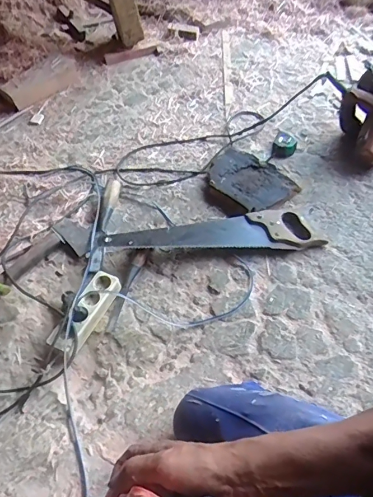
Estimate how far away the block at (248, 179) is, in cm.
112.8
